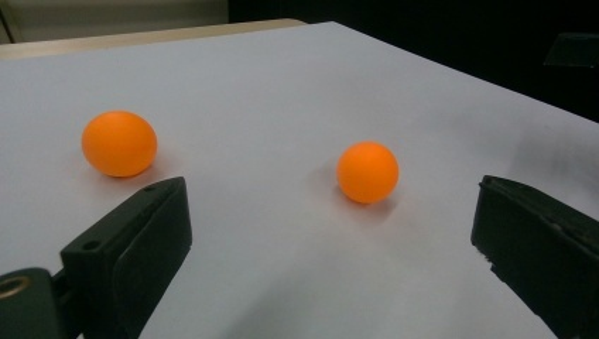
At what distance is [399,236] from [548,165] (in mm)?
203

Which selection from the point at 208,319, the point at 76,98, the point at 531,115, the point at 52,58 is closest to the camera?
the point at 208,319

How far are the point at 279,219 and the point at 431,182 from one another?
128 mm

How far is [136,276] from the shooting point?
60 mm

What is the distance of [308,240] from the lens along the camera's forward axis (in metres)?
0.177

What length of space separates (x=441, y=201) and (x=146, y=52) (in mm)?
329

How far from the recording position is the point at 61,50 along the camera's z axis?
363 mm

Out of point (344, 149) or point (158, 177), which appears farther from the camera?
point (344, 149)

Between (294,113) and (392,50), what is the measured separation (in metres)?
0.294

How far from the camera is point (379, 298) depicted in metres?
0.156

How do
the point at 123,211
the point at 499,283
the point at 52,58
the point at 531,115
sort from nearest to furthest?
the point at 123,211 → the point at 499,283 → the point at 52,58 → the point at 531,115

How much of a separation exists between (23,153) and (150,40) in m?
0.277

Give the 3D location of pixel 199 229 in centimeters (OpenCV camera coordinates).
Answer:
(-5.6, 3.3, 17.1)

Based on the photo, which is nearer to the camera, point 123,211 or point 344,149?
point 123,211

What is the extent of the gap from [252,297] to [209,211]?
0.060 m

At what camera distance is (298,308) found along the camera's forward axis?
0.145 metres

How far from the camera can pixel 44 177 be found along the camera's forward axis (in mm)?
181

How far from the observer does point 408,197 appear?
0.221m

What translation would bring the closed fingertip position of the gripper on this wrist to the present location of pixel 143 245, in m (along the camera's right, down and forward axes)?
(-0.041, 0.008, -0.051)

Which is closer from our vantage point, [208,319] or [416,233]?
[208,319]

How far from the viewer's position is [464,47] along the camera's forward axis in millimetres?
734

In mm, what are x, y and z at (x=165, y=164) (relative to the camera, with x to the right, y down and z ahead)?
(-90, -4, 207)

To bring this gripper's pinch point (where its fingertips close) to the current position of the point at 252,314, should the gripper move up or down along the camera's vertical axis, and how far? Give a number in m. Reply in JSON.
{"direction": "down", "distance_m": 0.059}

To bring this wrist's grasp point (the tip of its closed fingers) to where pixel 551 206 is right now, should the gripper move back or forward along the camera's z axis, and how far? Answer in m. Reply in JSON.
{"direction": "back", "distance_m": 0.049}

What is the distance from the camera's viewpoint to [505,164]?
276 millimetres

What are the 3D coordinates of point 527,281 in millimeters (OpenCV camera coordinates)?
(49, 24, 66)

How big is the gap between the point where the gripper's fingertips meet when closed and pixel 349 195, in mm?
86
